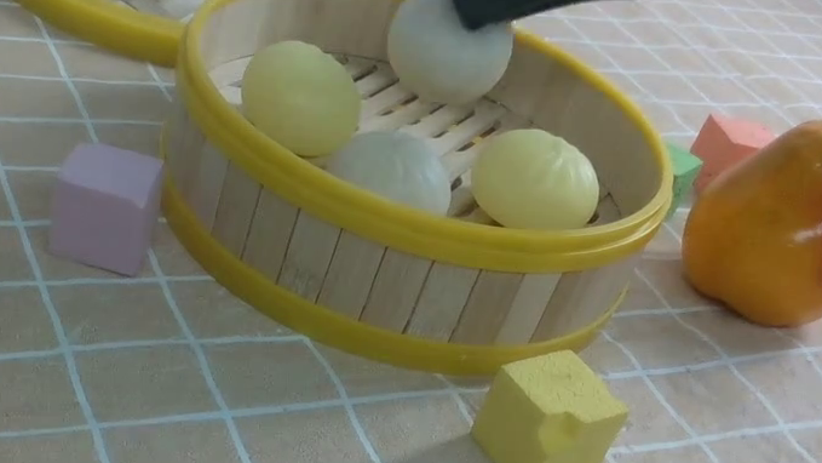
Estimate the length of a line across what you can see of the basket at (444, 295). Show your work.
Physical span ≈ 19.7 cm
Edge pixels: (176, 93), (633, 267)
Span in the image = √((633 − 176)² + (267 − 93)²) = 489 px
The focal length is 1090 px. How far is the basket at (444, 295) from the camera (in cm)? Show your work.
Distance = focal length × physical span ÷ span in the image = 1090 × 19.7 ÷ 489 = 43.9 cm
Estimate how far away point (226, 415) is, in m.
0.386
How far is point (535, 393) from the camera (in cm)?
38.2
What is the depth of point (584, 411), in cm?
37.9
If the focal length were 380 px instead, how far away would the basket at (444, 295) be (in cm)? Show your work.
Distance = focal length × physical span ÷ span in the image = 380 × 19.7 ÷ 489 = 15.3 cm
